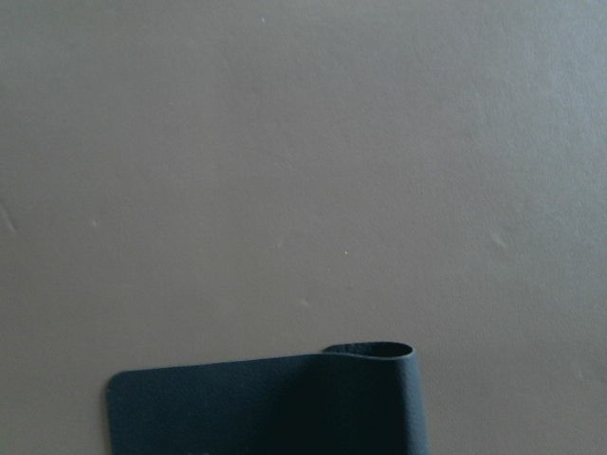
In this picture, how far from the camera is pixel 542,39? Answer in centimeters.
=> 19.7 centimeters
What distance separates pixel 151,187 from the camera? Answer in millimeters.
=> 213 millimeters
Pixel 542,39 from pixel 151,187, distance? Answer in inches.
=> 7.6 inches
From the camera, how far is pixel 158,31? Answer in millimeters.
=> 215 millimeters
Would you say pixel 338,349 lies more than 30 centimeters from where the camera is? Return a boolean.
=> false
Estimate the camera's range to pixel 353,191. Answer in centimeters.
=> 20.3 centimeters
